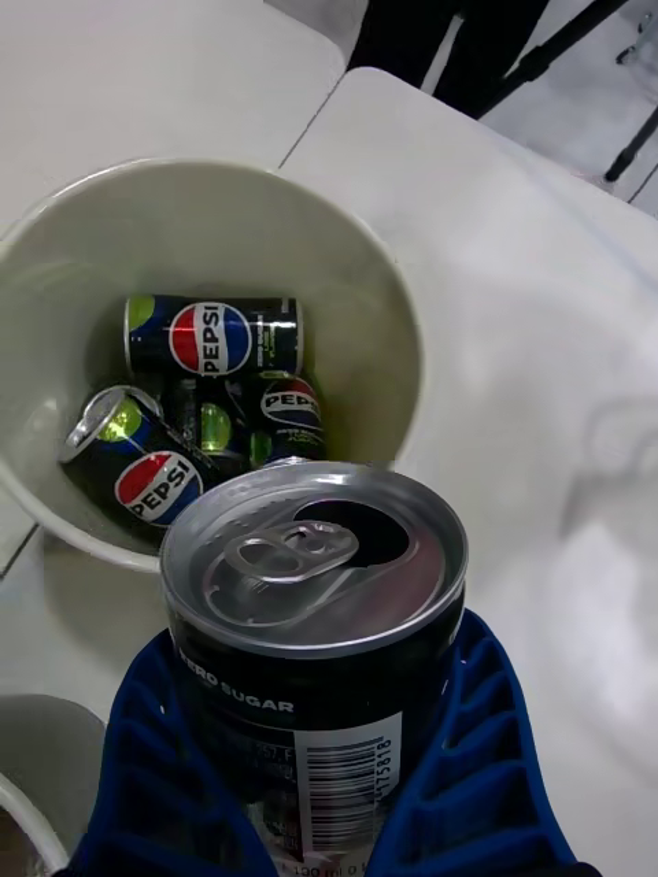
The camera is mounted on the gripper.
Operator: How wide should I open the fingers to get around the can at (x=178, y=336)? Reply in plain English.
Robot: About 46 mm, judging by the image.
Operator: Give an estimate of the overall length of the can at (x=178, y=336). Reply in plain English.
Robot: Roughly 104 mm.
